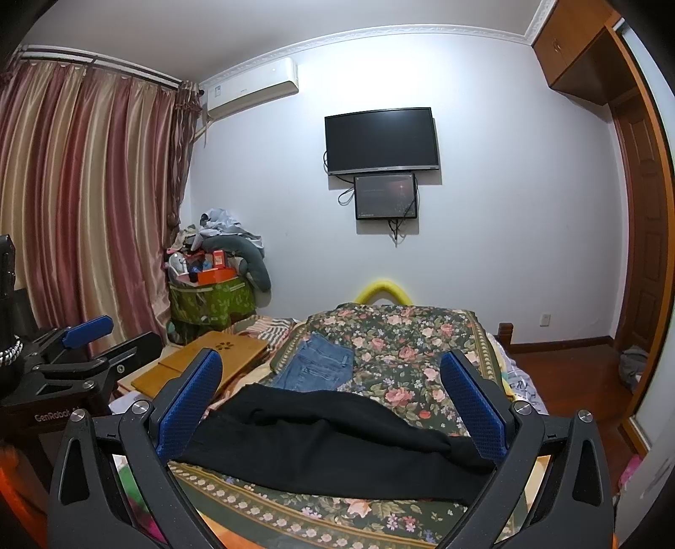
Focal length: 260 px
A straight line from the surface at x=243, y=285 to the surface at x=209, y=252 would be 0.4 m long.
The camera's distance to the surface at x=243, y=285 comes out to 1.9 m.
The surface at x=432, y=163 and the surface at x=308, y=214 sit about 0.9 m from each other.
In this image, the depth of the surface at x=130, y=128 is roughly 1.3 m.
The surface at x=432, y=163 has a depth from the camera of 1.4 m.
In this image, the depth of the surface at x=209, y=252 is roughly 1.8 m.
